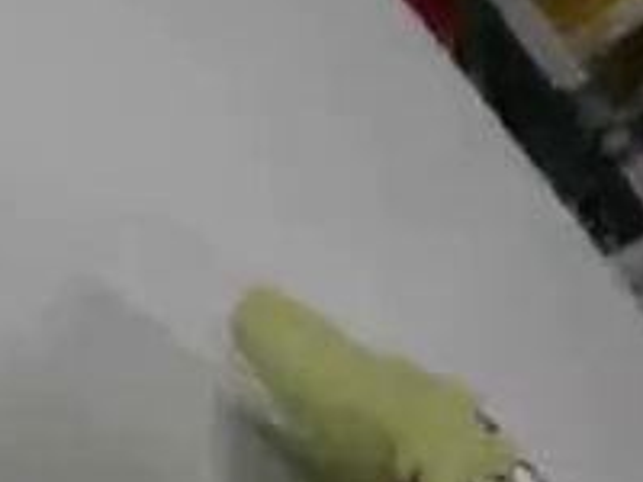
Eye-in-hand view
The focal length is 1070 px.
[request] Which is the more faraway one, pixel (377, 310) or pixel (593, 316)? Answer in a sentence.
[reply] Pixel (593, 316) is deeper.
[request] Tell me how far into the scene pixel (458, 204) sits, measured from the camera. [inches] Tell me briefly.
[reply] About 20.3 inches.
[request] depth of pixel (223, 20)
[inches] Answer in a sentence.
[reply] Pixel (223, 20) sits about 15.7 inches away.
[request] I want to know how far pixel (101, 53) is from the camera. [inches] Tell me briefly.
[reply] Maybe 12.5 inches.
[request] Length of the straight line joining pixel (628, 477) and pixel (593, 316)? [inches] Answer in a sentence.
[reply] The distance is about 4.7 inches.
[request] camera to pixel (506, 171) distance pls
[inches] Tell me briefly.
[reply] About 24.2 inches from the camera.
